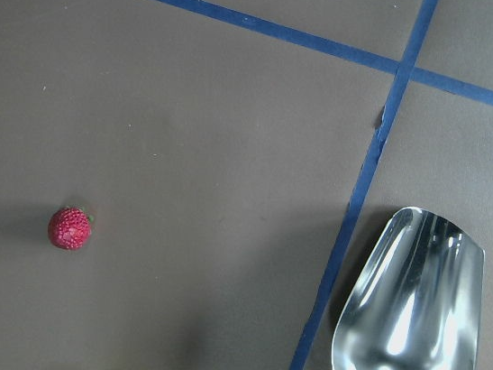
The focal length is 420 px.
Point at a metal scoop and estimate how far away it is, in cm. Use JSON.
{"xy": [412, 311], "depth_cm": 29.3}
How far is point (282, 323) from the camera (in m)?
0.324
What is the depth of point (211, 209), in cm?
32.2
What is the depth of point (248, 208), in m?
0.320
